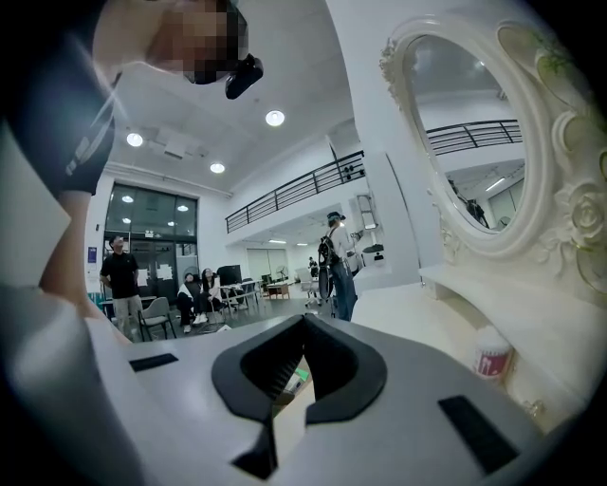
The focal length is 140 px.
How far from the camera would you say the point at (301, 163) is? A rough figure will do.

4.2 m.

How far from the camera would you say the point at (422, 318) is? A rough figure will do.

0.3 m.

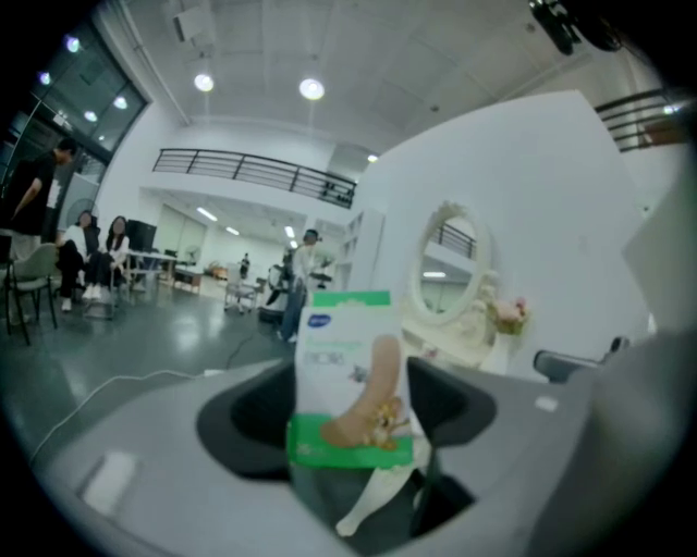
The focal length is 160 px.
How far from the camera would you say the point at (294, 159) is? A rough figure will do.

3.5 m.

How far from the camera would you say the point at (438, 219) is? A rough figure will do.

0.9 m.

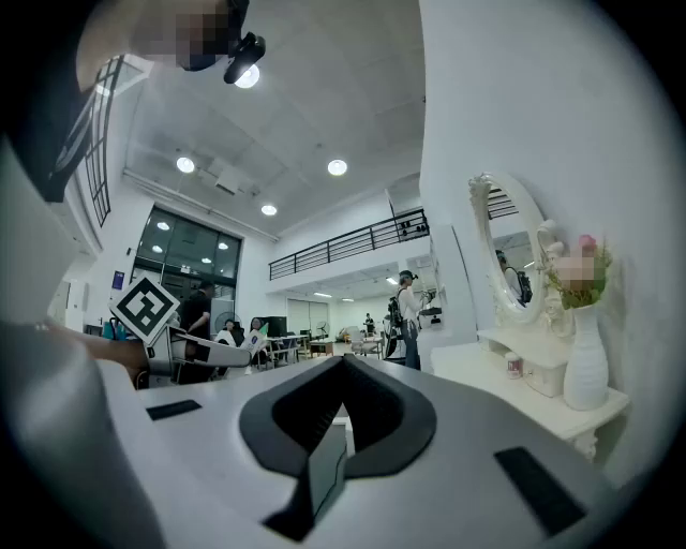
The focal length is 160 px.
How far from the camera would you say the point at (266, 285) is? A rough figure will do.

5.7 m.

How far from the camera would you say the point at (404, 153) is? A rough figure will do.

3.8 m.

